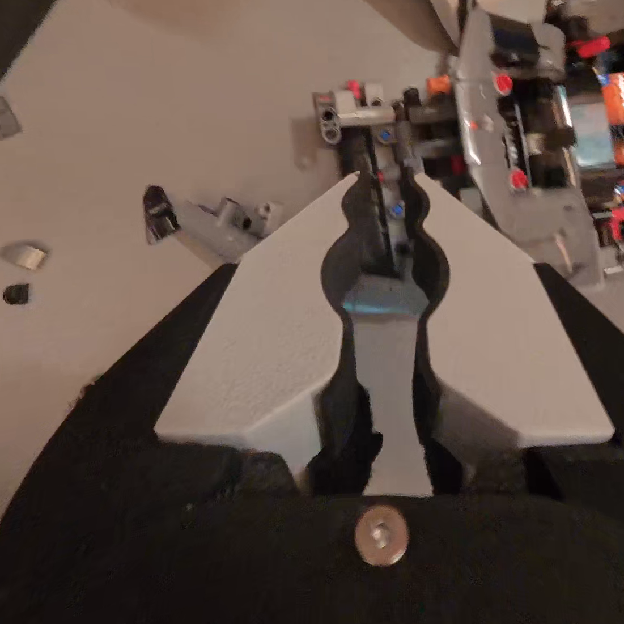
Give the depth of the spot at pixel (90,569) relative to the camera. About 5.7 cm.
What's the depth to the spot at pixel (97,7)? The depth is 19.0 cm.
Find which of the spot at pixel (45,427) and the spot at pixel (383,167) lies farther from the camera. The spot at pixel (45,427), it's more distant.
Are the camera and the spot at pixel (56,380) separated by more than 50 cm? no
